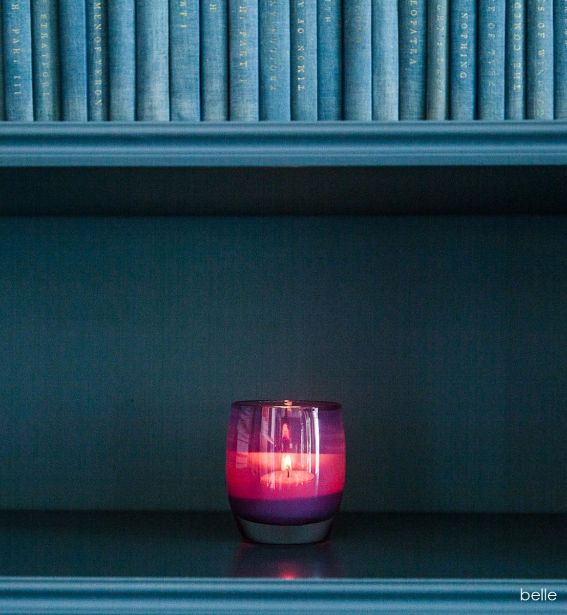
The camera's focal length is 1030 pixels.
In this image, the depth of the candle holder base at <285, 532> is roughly 68.0 cm.
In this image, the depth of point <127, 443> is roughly 81.0 cm.
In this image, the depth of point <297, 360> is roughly 80.9 cm.
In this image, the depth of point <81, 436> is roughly 81.0 cm.
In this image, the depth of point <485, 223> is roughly 80.6 cm.
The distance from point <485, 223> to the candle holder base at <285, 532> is 29.5 cm.
